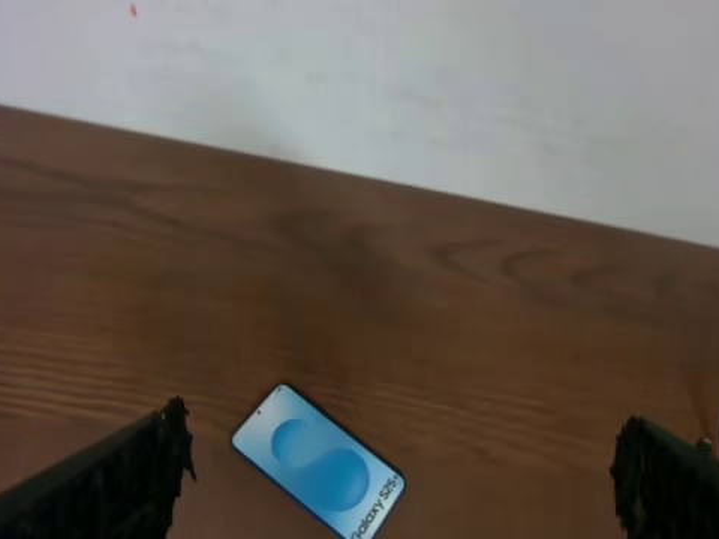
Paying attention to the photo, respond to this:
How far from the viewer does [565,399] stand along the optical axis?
54.1cm

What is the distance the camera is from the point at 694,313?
25.28 inches

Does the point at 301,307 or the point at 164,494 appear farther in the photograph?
the point at 301,307

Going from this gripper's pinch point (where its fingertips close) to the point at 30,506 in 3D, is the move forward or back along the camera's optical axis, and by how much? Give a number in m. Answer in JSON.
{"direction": "back", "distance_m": 0.031}

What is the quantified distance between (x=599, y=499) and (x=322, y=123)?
0.519 meters

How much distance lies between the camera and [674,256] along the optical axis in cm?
69.2

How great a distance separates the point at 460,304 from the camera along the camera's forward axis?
0.581 meters

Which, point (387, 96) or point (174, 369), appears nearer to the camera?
point (174, 369)

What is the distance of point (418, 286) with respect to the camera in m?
0.585

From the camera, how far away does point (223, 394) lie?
1.581ft

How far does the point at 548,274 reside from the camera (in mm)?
629

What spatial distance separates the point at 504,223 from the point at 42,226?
0.547m

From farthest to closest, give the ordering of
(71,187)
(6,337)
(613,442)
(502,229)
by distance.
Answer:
1. (502,229)
2. (71,187)
3. (613,442)
4. (6,337)

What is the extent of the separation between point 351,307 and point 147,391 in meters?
0.218

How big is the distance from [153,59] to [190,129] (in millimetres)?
96

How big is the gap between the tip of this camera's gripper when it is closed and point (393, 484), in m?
0.401

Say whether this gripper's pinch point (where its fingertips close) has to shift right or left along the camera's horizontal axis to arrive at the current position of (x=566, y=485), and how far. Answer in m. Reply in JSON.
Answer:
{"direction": "right", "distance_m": 0.209}

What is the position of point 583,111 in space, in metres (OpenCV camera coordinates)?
(0.257, -0.182, 0.536)

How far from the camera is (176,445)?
0.098 metres

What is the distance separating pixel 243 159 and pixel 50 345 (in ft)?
0.979

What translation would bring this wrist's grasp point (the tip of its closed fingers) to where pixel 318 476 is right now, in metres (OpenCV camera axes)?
(-0.045, 0.157, 0.357)

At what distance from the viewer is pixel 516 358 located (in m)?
0.556

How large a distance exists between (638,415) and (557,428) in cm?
11.3

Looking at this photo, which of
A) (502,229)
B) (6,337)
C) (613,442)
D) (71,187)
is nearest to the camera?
(6,337)

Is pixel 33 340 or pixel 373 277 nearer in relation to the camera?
pixel 33 340

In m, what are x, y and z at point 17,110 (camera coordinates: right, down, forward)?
(-0.404, -0.190, 0.612)

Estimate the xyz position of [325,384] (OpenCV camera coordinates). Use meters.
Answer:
(-0.033, 0.117, 0.505)
